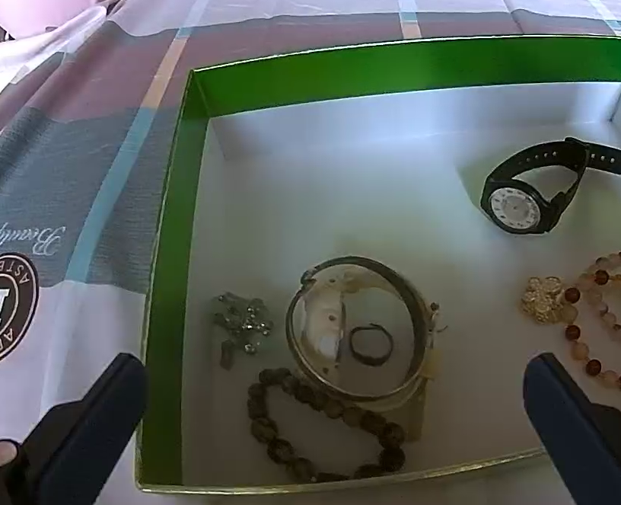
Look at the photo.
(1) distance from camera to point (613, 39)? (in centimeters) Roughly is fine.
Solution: approx. 21 cm
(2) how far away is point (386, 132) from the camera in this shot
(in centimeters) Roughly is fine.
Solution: approx. 27 cm
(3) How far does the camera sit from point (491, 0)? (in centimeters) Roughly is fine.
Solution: approx. 37 cm
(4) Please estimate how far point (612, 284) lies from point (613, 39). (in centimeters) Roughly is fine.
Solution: approx. 14 cm
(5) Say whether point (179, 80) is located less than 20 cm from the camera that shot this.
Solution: no
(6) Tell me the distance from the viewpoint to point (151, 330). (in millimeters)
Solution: approx. 155 mm
